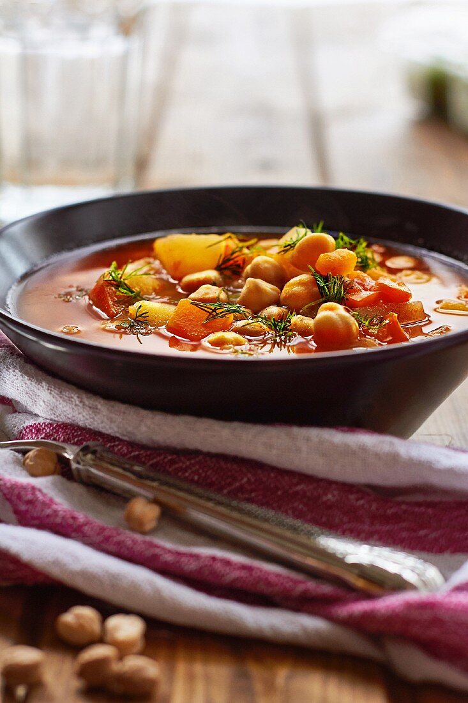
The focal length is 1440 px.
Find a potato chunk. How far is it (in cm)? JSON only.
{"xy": [191, 252], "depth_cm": 49.3}
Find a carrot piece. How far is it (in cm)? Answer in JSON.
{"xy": [398, 309], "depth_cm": 44.8}
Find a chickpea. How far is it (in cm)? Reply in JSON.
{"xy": [133, 676], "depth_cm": 34.6}
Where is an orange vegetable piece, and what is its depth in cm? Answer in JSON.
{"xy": [195, 322], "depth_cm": 43.6}
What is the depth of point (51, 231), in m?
0.517
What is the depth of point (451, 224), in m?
0.515
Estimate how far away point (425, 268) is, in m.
0.505
